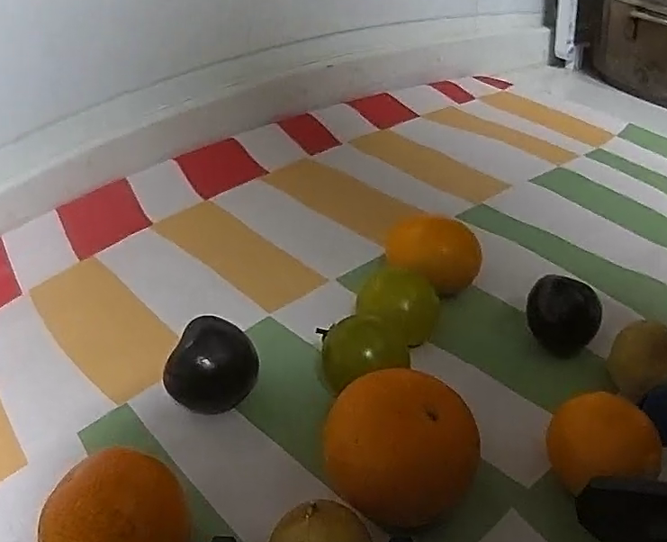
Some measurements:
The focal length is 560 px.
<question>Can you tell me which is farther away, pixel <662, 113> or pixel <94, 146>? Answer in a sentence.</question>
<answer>The farther one is pixel <662, 113>.</answer>
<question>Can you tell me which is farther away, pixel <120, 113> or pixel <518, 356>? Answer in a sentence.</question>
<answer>The farther one is pixel <120, 113>.</answer>
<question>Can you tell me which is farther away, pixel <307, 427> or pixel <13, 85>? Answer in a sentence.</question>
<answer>The farther one is pixel <13, 85>.</answer>
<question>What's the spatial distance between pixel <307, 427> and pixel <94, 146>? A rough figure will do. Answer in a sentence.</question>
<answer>My estimate is 8 inches.</answer>
